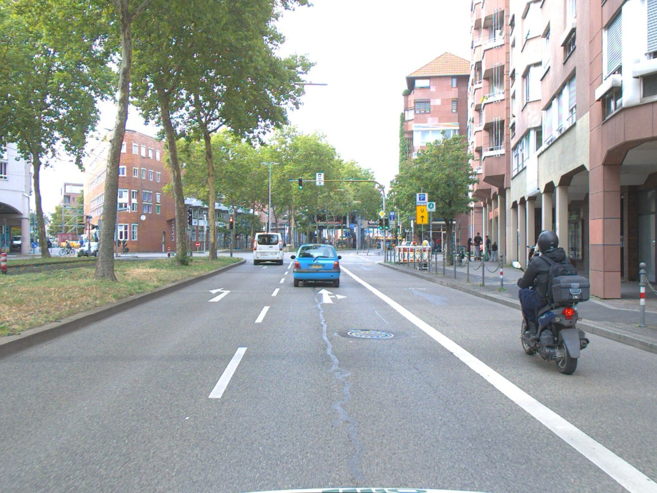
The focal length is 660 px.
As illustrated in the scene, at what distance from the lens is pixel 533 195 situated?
29594 millimetres

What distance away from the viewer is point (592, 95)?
55.5 ft

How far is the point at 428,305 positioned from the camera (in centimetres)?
1576

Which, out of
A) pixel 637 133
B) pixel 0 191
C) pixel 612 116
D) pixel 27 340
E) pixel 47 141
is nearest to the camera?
pixel 27 340

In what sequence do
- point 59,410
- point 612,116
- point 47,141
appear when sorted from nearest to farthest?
point 59,410 → point 612,116 → point 47,141

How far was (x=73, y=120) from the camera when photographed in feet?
162

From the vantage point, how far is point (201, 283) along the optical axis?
2232 cm

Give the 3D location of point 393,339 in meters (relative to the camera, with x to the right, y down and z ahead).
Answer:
(1.02, 1.38, 10.25)

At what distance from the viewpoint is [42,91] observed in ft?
137

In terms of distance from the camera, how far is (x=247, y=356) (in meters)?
8.74

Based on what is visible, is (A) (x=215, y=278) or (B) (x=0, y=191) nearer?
(A) (x=215, y=278)

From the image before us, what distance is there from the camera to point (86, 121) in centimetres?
4606

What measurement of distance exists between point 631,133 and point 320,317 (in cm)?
748

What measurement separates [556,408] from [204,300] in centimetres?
1117

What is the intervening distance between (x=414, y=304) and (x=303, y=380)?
8.71m

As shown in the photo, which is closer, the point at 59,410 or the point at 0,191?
the point at 59,410

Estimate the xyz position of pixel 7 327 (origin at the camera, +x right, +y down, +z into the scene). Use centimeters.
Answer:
(-457, 110, 951)

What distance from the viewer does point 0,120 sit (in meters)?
42.0

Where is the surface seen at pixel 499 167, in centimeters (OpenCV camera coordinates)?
(978, -427, 3766)

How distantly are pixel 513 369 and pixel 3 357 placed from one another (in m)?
6.29

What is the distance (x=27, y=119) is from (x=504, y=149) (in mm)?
28743

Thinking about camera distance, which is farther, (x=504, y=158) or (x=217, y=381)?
(x=504, y=158)

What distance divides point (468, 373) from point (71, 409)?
430 centimetres
